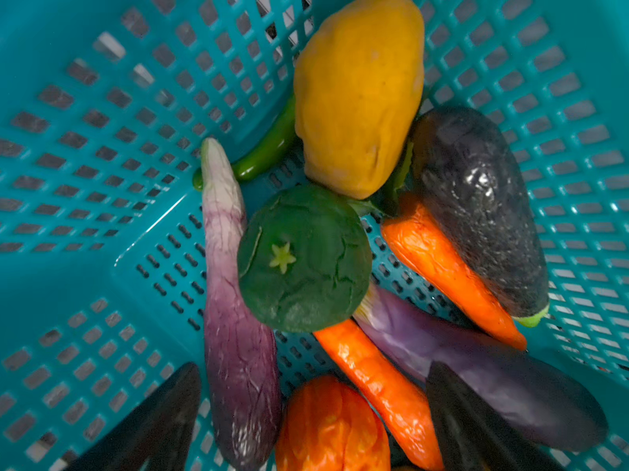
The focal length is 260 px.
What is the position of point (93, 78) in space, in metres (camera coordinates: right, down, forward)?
(-0.069, -0.046, 0.081)

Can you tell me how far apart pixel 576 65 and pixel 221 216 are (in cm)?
15.4

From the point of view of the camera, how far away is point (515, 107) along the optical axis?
0.367 feet

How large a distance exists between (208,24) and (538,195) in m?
0.163

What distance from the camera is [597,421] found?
0.530 feet

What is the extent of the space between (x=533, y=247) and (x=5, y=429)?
0.232 meters

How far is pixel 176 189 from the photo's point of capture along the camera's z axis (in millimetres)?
158

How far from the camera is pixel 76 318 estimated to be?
5.36 inches

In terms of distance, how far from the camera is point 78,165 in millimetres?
100

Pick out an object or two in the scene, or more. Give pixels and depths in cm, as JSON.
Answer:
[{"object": "green round vegetable", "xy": [304, 257], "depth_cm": 10.9}]

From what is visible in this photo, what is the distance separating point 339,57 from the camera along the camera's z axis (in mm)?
98

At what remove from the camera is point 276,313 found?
0.372 ft

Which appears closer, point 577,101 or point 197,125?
point 577,101

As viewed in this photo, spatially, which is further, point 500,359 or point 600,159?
point 500,359

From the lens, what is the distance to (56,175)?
96mm

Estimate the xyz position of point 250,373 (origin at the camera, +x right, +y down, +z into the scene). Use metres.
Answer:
(-0.035, 0.070, 0.145)

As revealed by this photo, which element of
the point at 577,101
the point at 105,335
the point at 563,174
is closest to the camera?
the point at 577,101

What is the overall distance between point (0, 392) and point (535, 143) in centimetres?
23.6
